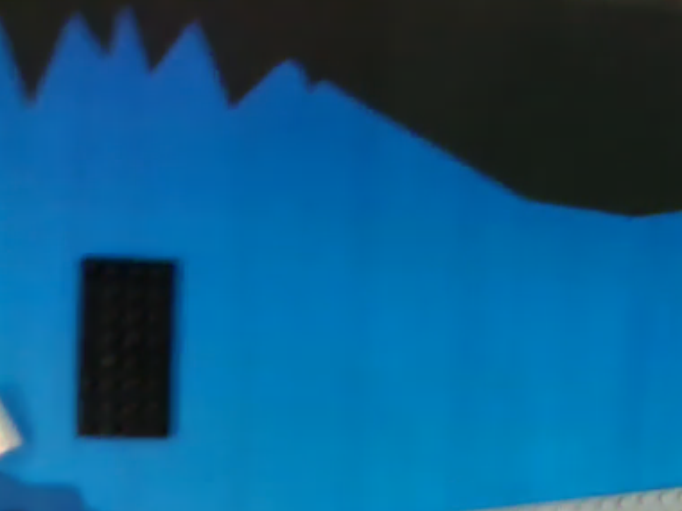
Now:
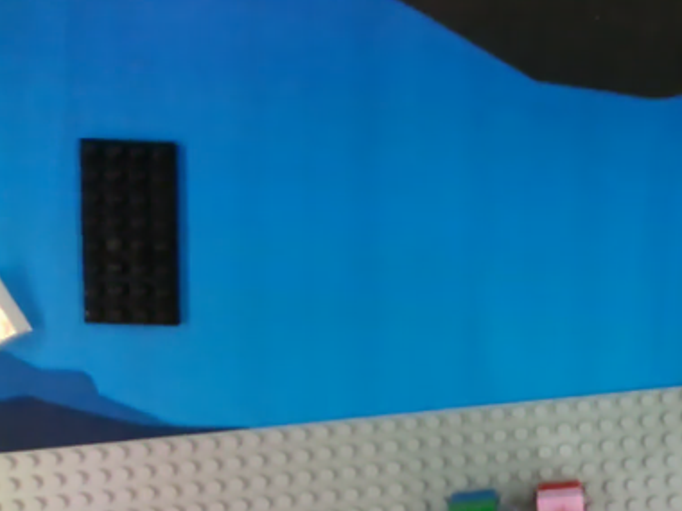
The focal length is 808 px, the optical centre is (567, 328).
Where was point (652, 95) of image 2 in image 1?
[629, 217]
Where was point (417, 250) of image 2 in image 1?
[404, 362]
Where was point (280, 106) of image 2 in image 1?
[275, 227]
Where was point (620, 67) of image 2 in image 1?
[598, 190]
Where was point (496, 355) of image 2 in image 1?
[480, 463]
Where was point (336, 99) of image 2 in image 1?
[329, 220]
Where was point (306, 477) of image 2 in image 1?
out of view
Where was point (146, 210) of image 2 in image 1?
[141, 327]
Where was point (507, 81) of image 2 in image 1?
[492, 204]
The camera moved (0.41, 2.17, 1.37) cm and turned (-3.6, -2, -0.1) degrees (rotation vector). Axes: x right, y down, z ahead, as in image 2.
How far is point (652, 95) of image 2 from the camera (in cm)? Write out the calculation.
Same point in image 1: (629, 217)
Lens distortion: small
With the camera's turn undone = (629, 217) rotated by (3.6, 2, 0.1) degrees = (659, 164)
Shift in y = 164 - 95 = 69 px
Pixels from centre = 164 - 328 = -164 px
Depth = (focal length * move down - pixels from centre * move ahead) / shift = (808 * 2.17 - (-164) * 1.37) / 69 = (1753.36 - (-224.68)) / 69 = 1978.04 / 69 = 28.7 cm
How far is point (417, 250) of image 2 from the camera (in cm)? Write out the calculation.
Same point in image 1: (404, 362)
Lens distortion: small
With the camera's turn undone = (404, 362) rotated by (3.6, 2, 0.1) degrees = (433, 311)
Shift in y = 311 - 250 = 61 px
Pixels from centre = 311 - 328 = -17 px
Depth = (focal length * move down - pixels from centre * move ahead) / shift = (808 * 2.17 - (-17) * 1.37) / 61 = (1753.36 - (-23.29)) / 61 = 1776.65 / 61 = 29.1 cm
